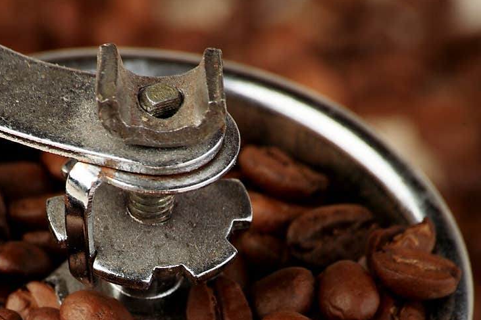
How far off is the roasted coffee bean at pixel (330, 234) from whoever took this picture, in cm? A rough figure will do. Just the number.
20
